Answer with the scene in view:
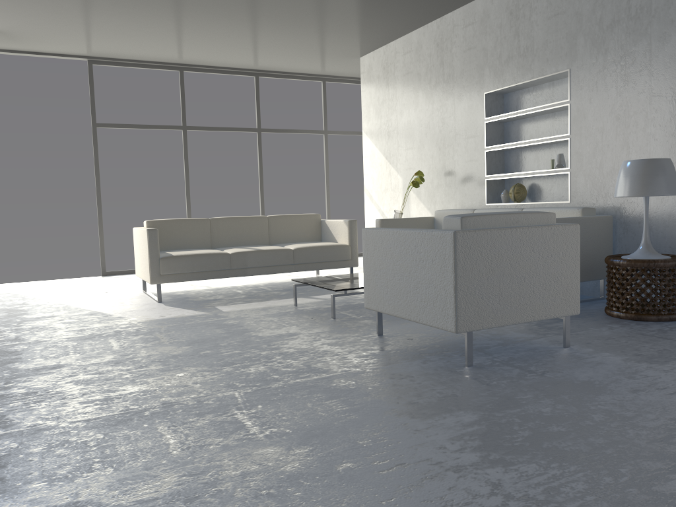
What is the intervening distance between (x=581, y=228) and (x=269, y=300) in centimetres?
235

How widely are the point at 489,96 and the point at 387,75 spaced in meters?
1.69

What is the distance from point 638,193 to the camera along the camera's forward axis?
335cm

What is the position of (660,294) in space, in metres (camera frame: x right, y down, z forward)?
(1.83, 0.23, 3.32)

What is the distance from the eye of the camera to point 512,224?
8.77ft

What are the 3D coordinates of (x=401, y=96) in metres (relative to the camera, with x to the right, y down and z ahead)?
(0.68, -1.70, 6.33)

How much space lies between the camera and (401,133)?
636 centimetres

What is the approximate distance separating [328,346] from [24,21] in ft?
14.7

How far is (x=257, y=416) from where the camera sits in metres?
2.02

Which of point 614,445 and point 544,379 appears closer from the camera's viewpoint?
point 614,445

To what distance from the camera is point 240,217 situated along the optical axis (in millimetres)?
5535

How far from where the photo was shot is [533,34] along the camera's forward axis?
461cm

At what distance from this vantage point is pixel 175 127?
7115 mm

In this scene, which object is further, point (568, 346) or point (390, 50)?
point (390, 50)

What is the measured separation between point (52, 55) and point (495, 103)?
477 cm

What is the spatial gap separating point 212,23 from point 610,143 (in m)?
3.73

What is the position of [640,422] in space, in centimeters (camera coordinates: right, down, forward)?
(95, 53, 185)

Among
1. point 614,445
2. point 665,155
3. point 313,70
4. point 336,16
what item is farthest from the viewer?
point 313,70

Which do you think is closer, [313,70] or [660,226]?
[660,226]

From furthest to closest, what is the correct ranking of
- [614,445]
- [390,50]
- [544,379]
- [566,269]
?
1. [390,50]
2. [566,269]
3. [544,379]
4. [614,445]

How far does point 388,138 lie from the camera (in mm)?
6607

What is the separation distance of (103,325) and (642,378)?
310cm

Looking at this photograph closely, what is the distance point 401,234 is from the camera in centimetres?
281
